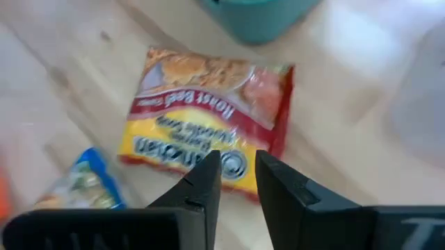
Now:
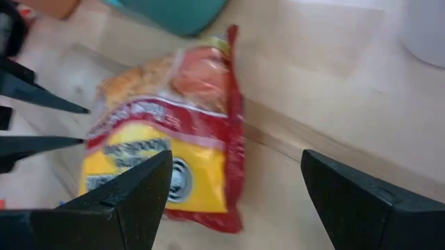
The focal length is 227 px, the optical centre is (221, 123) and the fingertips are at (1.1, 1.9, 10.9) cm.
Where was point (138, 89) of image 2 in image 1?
[204, 81]
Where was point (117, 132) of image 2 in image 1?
[177, 110]
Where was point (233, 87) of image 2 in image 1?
[285, 108]
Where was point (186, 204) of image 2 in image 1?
[239, 182]
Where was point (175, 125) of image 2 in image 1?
[237, 124]
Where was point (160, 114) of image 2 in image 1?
[227, 113]
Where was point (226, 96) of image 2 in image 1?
[277, 112]
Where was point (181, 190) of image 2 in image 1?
[239, 172]
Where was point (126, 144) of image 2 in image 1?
[187, 124]
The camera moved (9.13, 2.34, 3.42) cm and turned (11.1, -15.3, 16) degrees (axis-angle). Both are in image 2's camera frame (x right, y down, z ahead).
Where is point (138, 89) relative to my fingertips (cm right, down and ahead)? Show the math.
Same point in image 1: (204, 81)
Lens distortion: small
With the camera's turn undone = (204, 81) rotated by (-11.1, 15.3, -16) degrees = (260, 123)
Disparity in x = 260 - 138 = 122 px
Pixels from centre = 260 - 221 = 39 px
Depth = (focal length × move right - pixels from centre × move ahead) / disparity = (227 × 9.13 - 39 × 3.42) / 122 = (2072.51 - 133.38) / 122 = 1939.13 / 122 = 15.9 cm
Right of the camera = (x - centre x) × depth / focal length = (138 - 221) × 15.9 / 227 = -5.8 cm
Down from the camera = (y - centre y) × depth / focal length = (89 - 123) × 15.9 / 227 = -2.4 cm
Offset = (right, down, depth) - fingertips = (-5.8, -2.4, 15.9) - (1.1, 1.9, 10.9) = (-6.9, -4.3, 5.0) cm
If I closed now, would that point be between the fingertips? no
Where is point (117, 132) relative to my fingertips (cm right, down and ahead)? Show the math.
Same point in image 1: (177, 110)
Lens distortion: small
With the camera's turn undone = (177, 110) rotated by (-11.1, 15.3, -16) degrees = (242, 158)
Disparity in x = 242 - 117 = 125 px
Pixels from centre = 242 - 221 = 21 px
Depth = (focal length × move right - pixels from centre × move ahead) / disparity = (227 × 9.13 - 21 × 3.42) / 125 = (2072.51 - 71.82) / 125 = 2000.69 / 125 = 16.0 cm
Right of the camera = (x - centre x) × depth / focal length = (117 - 221) × 16.0 / 227 = -7.3 cm
Down from the camera = (y - centre y) × depth / focal length = (132 - 123) × 16.0 / 227 = 0.6 cm
Offset = (right, down, depth) - fingertips = (-7.3, 0.6, 16.0) - (1.1, 1.9, 10.9) = (-8.4, -1.3, 5.1) cm
If I closed now, would that point be between the fingertips? no
